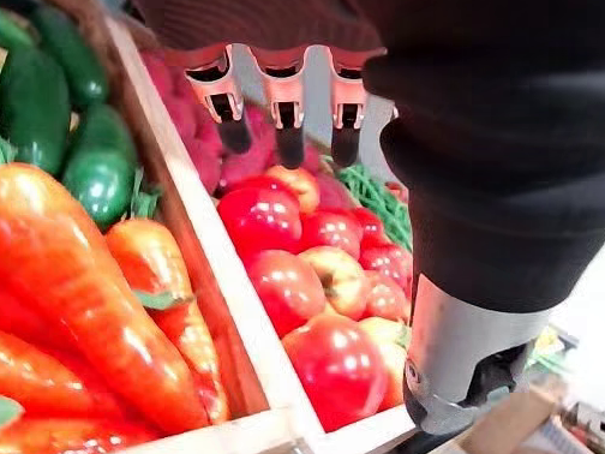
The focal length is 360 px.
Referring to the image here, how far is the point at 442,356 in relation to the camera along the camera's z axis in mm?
84

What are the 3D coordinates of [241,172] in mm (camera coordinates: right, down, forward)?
(-68, -61, 422)

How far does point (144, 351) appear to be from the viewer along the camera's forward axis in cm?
16.0

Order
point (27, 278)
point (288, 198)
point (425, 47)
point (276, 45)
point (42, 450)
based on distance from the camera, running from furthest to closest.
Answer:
point (288, 198), point (27, 278), point (42, 450), point (276, 45), point (425, 47)

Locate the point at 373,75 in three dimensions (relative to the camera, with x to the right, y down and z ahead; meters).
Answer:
(0.013, -0.026, 0.065)

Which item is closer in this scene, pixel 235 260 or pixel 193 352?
pixel 193 352

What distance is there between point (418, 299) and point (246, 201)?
0.800 ft

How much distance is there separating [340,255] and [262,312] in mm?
116

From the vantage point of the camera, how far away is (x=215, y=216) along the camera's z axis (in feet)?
0.86

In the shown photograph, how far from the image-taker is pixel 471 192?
0.06 meters

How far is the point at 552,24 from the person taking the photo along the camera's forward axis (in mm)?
42

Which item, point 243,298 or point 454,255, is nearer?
point 454,255

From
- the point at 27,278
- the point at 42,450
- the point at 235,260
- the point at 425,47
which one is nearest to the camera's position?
the point at 425,47

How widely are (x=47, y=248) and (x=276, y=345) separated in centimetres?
11.7

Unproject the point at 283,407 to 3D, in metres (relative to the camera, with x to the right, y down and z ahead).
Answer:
(-0.009, 0.091, 0.178)

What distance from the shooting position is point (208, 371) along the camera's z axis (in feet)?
0.62

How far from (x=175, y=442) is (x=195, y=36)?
0.14 meters

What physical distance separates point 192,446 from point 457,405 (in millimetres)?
108

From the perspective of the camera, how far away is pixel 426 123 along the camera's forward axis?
6.0 cm

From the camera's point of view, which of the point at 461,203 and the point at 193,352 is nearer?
the point at 461,203

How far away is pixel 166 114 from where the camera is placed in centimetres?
32.6

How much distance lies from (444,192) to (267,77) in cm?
11.5

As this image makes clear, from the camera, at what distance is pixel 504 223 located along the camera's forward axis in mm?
59
